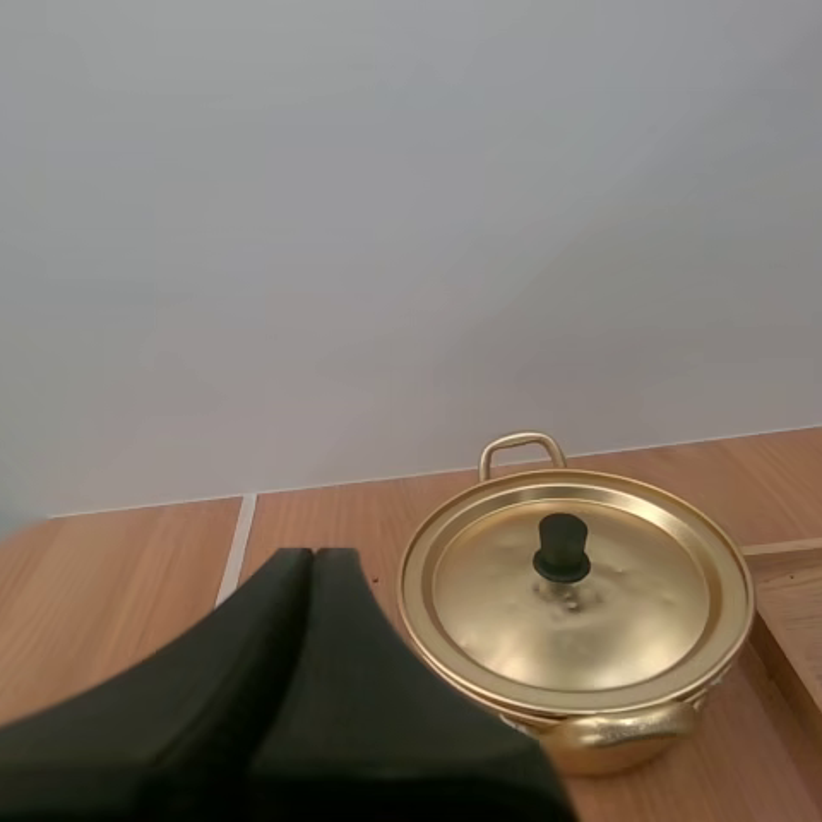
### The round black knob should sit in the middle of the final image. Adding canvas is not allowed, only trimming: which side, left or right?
Left

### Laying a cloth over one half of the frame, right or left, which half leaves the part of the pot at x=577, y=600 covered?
Right

